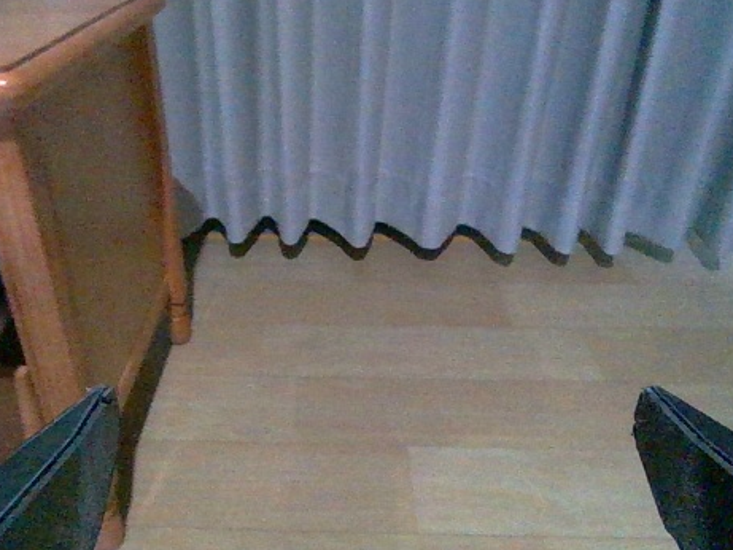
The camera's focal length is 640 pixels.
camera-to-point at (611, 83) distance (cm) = 99.8
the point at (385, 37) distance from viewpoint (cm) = 95.9
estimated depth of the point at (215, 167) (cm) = 107.6
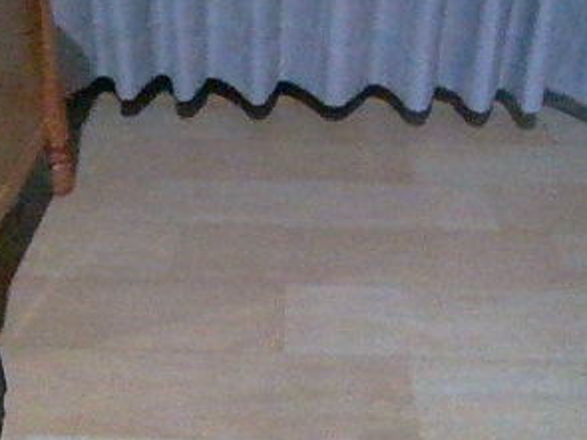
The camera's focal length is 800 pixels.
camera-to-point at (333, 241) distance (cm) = 106.2
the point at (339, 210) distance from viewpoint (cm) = 112.7
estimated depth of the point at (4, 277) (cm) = 97.9
